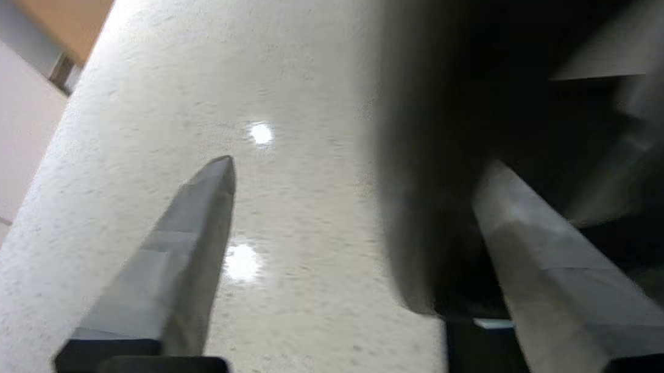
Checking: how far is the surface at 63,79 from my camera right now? 178.0 centimeters.
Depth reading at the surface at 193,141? 32.1 centimeters.
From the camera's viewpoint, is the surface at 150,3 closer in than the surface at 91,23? Yes.
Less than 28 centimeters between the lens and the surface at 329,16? No.
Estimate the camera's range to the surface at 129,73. 38.2 centimeters.
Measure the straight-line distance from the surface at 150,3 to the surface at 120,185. 24.0 centimeters.
